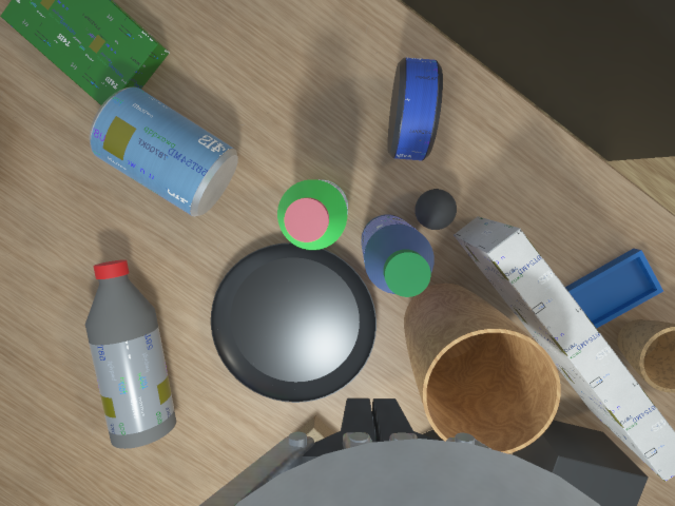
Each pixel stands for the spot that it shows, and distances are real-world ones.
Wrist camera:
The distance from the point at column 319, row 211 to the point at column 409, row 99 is 12.8 cm.
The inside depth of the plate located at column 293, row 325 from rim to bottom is 1.2 cm.
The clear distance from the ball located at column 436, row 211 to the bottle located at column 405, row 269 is 0.9 cm.
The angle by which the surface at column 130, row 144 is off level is 7°.
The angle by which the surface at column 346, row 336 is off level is 0°.
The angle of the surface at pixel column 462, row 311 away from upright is 1°.
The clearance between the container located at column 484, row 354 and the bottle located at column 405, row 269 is 3.3 cm.
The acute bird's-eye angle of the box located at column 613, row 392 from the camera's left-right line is 51°.
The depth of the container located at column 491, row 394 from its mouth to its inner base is 15.6 cm.
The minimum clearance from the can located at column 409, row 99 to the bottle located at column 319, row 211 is 5.5 cm.
